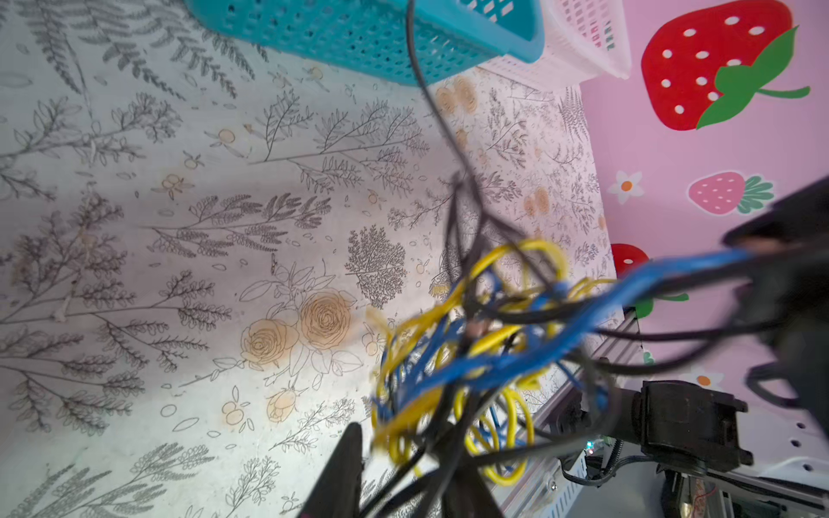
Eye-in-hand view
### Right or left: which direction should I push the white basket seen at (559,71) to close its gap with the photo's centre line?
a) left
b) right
a

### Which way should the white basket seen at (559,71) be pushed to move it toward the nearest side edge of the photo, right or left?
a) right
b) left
a

